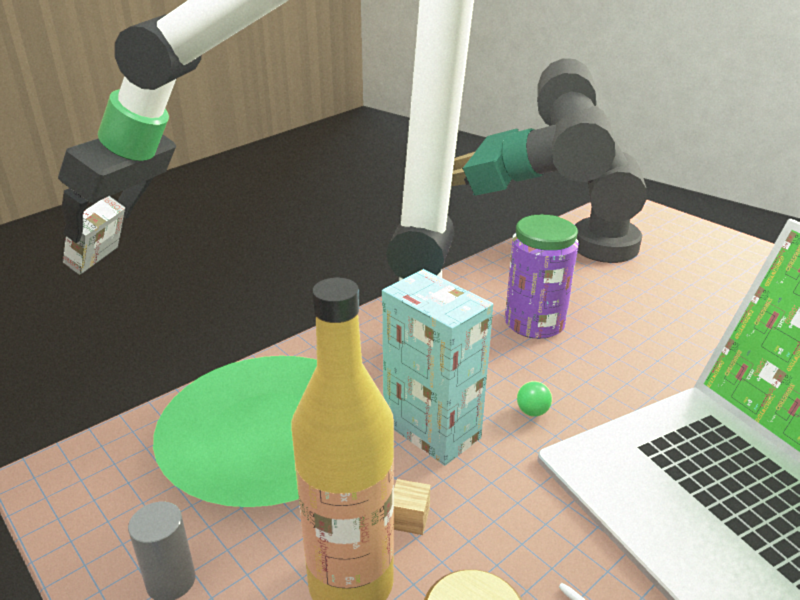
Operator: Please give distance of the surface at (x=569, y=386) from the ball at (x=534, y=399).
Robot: 0.090 m.
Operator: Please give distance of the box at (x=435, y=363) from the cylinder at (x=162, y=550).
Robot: 0.291 m.
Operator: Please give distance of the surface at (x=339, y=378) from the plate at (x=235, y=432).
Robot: 0.338 m.
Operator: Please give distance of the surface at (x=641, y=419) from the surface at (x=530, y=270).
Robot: 0.224 m.
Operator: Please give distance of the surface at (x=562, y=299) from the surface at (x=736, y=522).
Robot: 0.341 m.
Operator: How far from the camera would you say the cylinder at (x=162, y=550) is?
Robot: 0.563 m.
